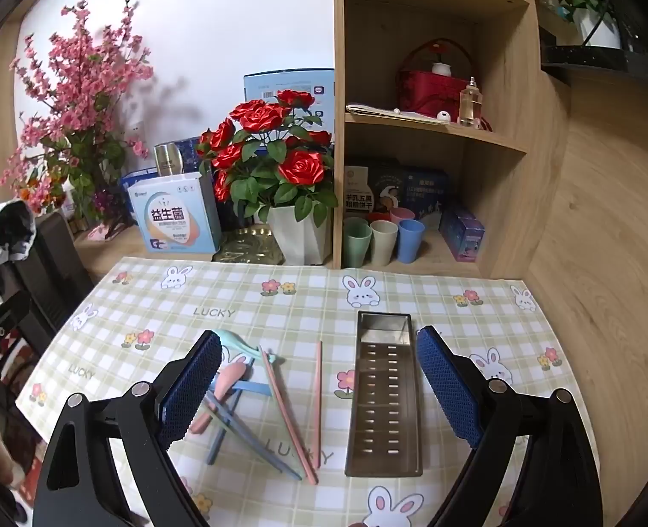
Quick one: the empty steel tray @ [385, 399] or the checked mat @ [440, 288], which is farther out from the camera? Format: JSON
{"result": "checked mat"}
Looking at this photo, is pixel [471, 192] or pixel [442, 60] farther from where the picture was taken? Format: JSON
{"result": "pixel [471, 192]"}
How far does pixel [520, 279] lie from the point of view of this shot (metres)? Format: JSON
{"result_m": 0.60}
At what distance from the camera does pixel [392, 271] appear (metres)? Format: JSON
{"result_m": 0.67}
